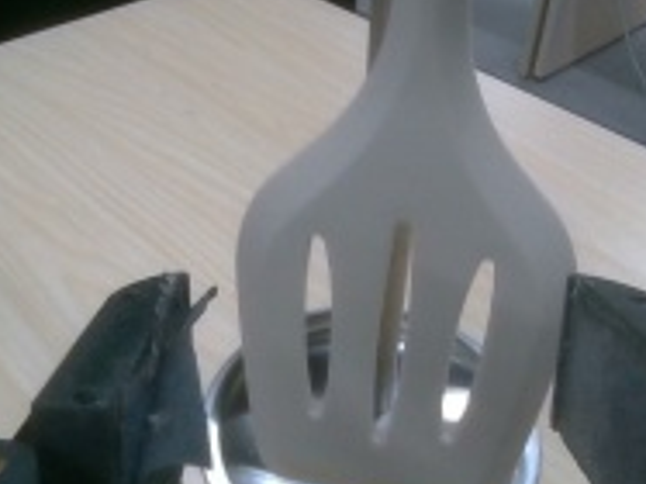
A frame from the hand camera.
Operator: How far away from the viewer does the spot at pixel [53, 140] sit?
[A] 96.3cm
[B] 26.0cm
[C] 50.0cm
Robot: [C] 50.0cm
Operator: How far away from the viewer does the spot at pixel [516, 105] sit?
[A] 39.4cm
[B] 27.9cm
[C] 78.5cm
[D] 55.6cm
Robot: [D] 55.6cm
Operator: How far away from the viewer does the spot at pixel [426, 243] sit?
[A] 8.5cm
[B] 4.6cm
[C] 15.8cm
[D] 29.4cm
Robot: [C] 15.8cm
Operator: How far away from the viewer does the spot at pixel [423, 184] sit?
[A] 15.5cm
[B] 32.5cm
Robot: [A] 15.5cm
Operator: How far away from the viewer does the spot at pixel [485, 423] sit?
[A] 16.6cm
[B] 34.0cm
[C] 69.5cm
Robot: [A] 16.6cm
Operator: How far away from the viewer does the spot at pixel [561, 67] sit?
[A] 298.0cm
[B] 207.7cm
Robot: [B] 207.7cm
